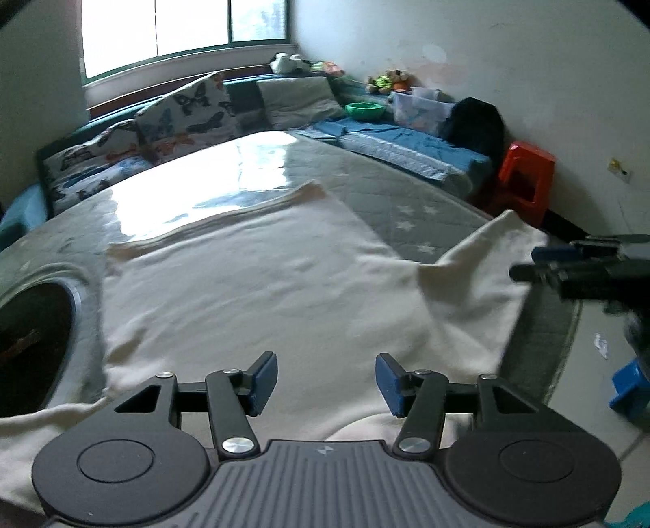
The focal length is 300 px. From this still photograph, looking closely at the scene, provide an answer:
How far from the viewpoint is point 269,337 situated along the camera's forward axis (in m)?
0.224

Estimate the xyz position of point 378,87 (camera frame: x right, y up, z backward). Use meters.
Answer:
(0.412, 1.595, -2.018)

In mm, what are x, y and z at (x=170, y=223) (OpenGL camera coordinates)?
(-207, 82, -354)

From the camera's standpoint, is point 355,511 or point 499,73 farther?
point 499,73

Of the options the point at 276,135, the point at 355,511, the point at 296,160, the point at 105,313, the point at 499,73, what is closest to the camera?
the point at 355,511

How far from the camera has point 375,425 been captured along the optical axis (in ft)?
0.566

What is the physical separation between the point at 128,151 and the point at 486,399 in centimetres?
198.9

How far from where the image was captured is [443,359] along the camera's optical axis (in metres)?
0.207

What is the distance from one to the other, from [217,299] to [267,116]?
85.90 inches

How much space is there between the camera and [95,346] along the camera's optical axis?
211mm

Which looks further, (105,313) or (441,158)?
(441,158)

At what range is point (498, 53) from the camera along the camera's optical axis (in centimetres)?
130.8

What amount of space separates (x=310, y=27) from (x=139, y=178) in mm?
3009

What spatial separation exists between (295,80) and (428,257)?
226.5cm

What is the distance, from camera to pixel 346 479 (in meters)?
0.051

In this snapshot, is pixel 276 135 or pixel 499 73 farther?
pixel 499 73

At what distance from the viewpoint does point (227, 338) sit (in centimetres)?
22.1

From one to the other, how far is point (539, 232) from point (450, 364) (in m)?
0.280

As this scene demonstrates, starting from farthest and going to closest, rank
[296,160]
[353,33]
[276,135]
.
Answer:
[353,33]
[276,135]
[296,160]

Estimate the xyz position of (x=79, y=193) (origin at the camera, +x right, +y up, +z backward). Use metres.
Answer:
(-1.286, 0.477, -1.118)

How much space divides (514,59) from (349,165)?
1.902 meters

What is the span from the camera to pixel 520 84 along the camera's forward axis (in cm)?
133.8

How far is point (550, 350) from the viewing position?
21.9 cm
